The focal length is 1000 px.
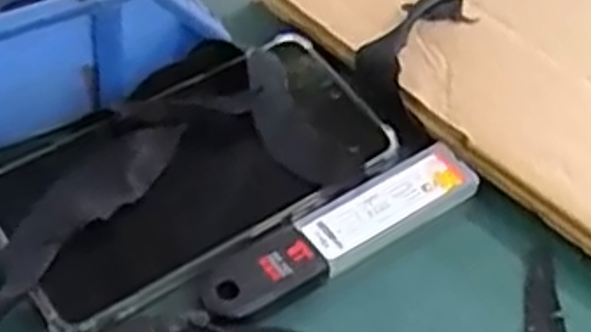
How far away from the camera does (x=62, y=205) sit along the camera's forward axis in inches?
14.99

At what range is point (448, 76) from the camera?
1.503 ft

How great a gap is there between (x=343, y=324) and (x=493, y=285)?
65 mm

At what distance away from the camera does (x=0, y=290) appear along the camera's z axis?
36.4 cm

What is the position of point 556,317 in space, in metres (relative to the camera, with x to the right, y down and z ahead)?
(0.099, 0.057, 0.397)

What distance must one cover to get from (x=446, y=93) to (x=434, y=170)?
42 mm

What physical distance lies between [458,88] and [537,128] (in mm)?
38

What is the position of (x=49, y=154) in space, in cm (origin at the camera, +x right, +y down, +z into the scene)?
(-10.0, -0.5, 40.3)

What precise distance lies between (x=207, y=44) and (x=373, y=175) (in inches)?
3.65

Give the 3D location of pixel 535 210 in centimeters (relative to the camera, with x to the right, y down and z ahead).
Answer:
(9.8, 1.8, 42.3)

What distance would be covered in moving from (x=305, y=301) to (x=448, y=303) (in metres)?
0.056

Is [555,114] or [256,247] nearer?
[256,247]

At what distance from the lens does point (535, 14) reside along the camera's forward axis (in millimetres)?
496

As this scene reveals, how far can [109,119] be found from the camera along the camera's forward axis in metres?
0.415

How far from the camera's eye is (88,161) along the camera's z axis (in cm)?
39.8

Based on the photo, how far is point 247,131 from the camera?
43.8 centimetres

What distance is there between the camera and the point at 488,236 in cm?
42.3

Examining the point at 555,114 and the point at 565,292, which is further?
the point at 555,114

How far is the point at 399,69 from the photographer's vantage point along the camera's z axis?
0.447 m

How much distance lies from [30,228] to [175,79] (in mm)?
96
